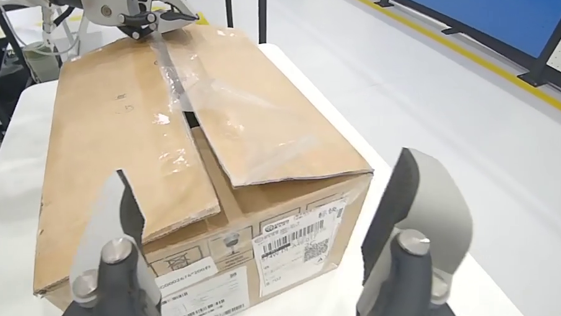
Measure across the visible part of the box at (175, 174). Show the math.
Actual size ≈ 26.9 cm
Opposite edges: (48, 155), (361, 204)
Apparent size = √((361 − 48)² + (204 − 155)²) = 317 px
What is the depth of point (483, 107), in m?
1.61
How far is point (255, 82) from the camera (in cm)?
31.8
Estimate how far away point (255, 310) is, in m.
0.32
